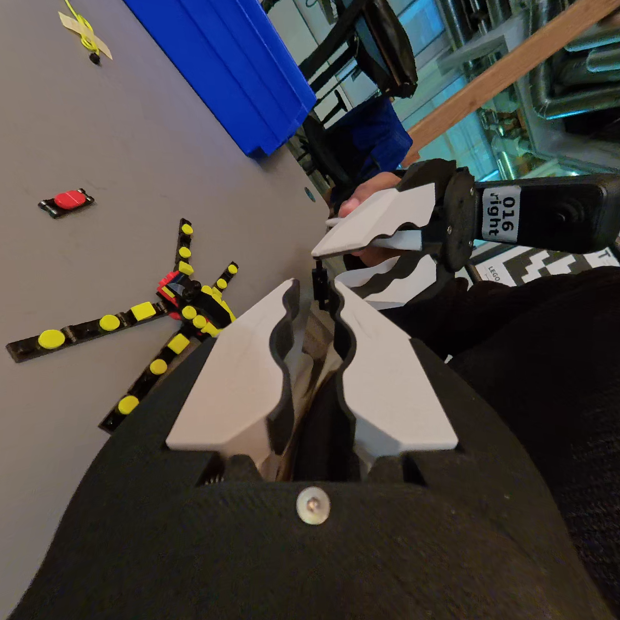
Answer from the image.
Which one is less deep in the scene, the counter at (107, 137) or the blue bin at (213, 53)? The counter, I think.
Is point (55, 235) farther from the camera than point (308, 59), or is it the other way around? The more distant is point (308, 59).
Can you see whether point (17, 364) or point (257, 266) is farther from the camera? Point (257, 266) sits farther back.
What's the distance from my viewpoint to point (26, 50) (millimeters)? I'd say 189 mm.
The blue bin at (213, 53) from the counter at (107, 137), distance (millimeters)? Around 212 mm.
i need the depth for point (264, 303)
In millimeters, please. Depth: 114 mm.
